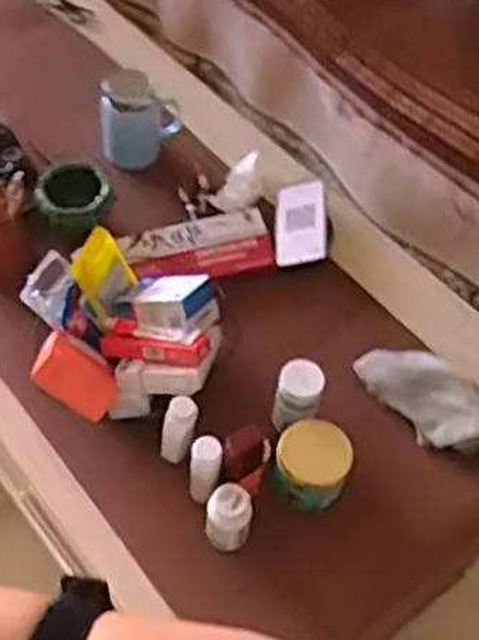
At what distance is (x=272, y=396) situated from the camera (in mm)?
1035

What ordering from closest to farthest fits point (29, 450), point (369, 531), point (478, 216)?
point (369, 531) < point (29, 450) < point (478, 216)

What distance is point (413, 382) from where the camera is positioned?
109.7 centimetres

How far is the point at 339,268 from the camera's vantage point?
1222 mm

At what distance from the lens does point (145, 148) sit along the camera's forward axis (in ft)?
4.314

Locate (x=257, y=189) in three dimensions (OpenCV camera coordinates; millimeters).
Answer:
(25, -194, 1289)

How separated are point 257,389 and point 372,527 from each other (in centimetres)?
20.6

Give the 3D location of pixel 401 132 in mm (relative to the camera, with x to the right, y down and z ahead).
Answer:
(293, -341, 1613)

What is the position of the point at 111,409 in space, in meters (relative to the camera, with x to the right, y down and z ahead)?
(-0.152, 0.106, 1.002)

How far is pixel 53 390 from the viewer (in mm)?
970

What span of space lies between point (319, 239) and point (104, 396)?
407mm

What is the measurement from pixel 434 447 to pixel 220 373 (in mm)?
277

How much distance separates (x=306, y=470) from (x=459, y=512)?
0.205 metres

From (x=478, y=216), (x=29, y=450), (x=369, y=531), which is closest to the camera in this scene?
(x=369, y=531)

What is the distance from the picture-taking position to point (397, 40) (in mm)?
1596

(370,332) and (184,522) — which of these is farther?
(370,332)

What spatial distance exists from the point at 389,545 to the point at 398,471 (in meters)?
0.087

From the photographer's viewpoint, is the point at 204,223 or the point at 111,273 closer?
the point at 111,273

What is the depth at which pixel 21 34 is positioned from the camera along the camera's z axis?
5.137 feet

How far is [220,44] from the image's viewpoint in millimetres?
1855

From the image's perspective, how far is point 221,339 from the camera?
1065 millimetres

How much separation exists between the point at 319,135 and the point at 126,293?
792 mm
